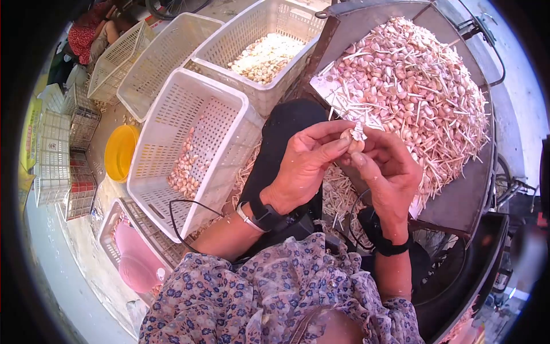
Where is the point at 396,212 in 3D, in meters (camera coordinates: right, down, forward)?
(0.125, 0.036, 0.170)

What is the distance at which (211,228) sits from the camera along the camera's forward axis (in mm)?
249

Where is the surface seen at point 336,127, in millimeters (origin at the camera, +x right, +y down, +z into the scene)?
(59, -64, 200)

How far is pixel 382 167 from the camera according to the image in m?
0.21

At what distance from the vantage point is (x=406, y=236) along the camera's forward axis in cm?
19.0

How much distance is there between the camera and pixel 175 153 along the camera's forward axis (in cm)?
72.6

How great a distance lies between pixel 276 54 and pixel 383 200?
845 mm

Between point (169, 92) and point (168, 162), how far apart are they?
34.7 cm

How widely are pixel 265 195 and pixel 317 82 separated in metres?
0.36

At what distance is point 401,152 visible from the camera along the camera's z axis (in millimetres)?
156

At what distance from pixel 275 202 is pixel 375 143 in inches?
5.75

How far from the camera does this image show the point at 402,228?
0.594ft

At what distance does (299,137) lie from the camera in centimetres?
21.8

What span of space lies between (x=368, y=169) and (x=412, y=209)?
0.46 metres

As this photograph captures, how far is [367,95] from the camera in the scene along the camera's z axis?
42.4 cm

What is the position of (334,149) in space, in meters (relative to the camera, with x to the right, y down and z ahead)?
(0.054, -0.036, 0.194)

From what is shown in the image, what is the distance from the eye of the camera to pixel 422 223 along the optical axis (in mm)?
443

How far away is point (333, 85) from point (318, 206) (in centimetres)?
33.2
